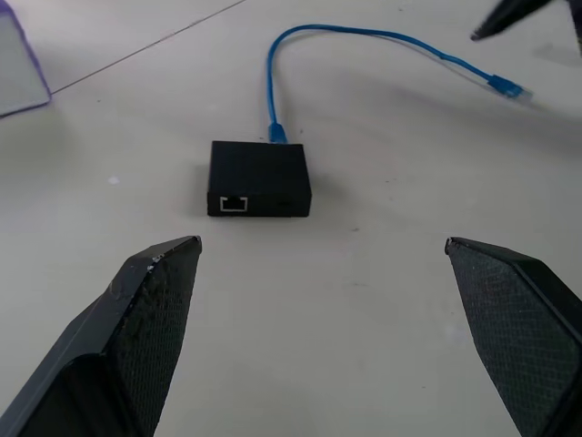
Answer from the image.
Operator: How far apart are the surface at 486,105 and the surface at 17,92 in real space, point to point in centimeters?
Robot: 32.0 cm
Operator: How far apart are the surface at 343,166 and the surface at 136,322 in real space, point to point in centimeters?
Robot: 17.0 cm
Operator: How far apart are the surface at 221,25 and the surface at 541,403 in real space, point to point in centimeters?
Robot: 33.1 cm
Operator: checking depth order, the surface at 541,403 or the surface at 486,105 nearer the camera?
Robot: the surface at 541,403
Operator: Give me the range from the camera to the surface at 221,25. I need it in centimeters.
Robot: 30.5 cm
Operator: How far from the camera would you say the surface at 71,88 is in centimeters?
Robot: 22.9 cm
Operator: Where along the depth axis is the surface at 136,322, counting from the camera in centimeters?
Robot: 6.4 cm
